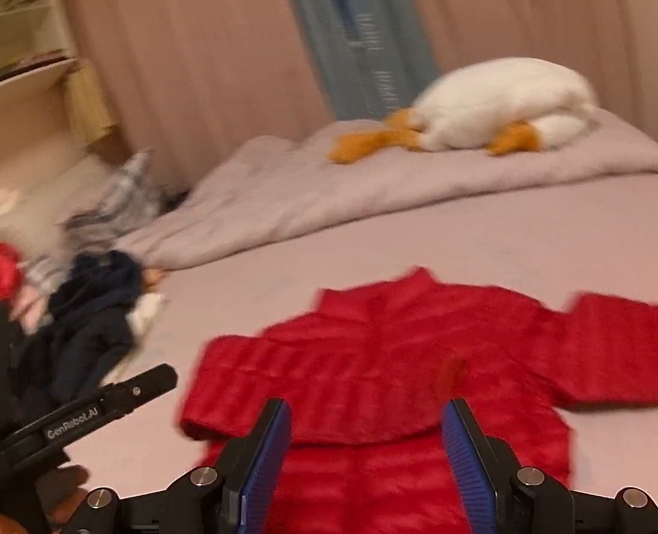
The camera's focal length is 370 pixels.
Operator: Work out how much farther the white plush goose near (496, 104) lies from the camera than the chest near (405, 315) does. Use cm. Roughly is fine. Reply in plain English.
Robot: Just about 25 cm.
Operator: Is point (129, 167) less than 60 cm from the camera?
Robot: no
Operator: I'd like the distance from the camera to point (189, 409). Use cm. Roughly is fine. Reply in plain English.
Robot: It's about 40 cm away.
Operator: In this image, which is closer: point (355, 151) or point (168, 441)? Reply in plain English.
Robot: Looks like point (168, 441).
